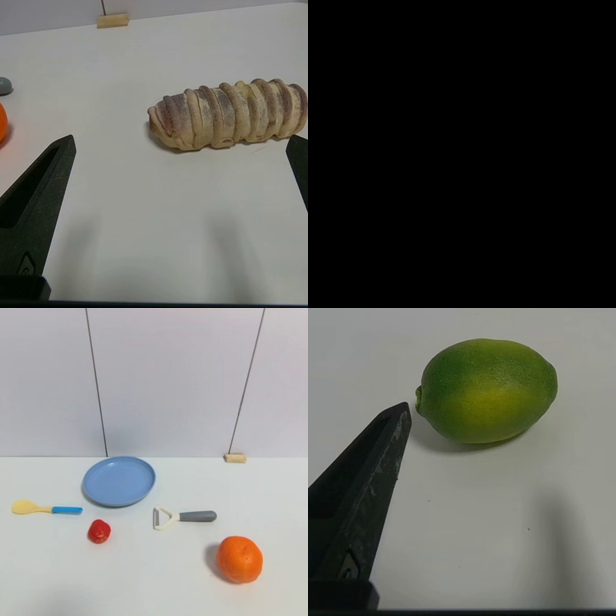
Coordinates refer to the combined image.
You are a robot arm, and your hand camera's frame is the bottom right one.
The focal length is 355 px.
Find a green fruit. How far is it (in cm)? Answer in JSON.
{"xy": [487, 389], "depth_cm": 19.0}
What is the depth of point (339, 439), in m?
0.25
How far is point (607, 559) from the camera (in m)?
0.17
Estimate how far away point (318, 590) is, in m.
0.06
